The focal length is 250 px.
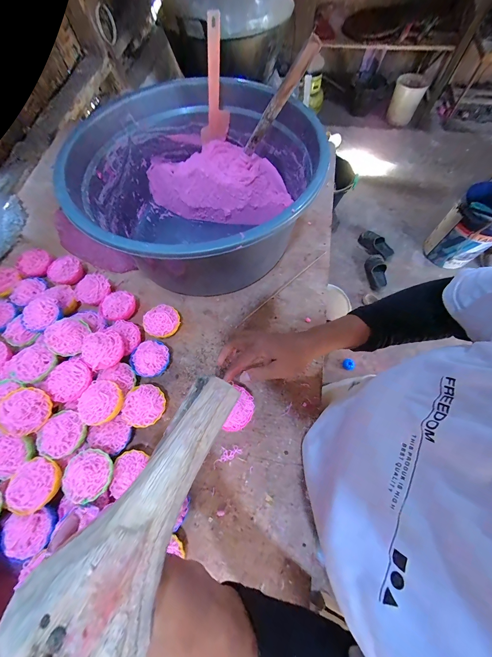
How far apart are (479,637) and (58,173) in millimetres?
605

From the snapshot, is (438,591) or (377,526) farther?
(377,526)

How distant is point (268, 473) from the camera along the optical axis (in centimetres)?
36.3

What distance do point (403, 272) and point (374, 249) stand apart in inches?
9.36

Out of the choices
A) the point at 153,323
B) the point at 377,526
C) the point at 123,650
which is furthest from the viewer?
the point at 153,323

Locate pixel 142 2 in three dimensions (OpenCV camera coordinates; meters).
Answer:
(-0.384, -1.202, 0.920)

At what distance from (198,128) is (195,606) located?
677 millimetres

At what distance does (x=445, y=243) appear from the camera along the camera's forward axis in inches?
51.10

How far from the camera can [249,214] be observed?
0.517 m

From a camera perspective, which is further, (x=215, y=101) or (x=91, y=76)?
(x=91, y=76)

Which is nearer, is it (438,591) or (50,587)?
(50,587)

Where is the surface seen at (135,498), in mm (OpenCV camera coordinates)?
(-60, 93, 136)

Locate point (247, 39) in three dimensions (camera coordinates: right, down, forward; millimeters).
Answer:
(5, -860, 742)

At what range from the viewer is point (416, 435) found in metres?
0.216

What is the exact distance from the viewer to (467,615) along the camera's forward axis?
147 millimetres

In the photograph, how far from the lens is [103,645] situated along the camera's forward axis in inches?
4.43

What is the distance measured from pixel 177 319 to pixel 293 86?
0.410 m

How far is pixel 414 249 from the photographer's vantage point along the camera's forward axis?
146.4 cm

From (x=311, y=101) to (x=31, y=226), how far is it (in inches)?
79.69

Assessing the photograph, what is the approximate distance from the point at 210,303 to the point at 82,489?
0.326 meters

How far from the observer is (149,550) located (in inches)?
5.09

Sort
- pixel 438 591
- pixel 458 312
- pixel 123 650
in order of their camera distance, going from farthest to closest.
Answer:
pixel 458 312 > pixel 438 591 > pixel 123 650

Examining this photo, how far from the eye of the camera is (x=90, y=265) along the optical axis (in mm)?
510
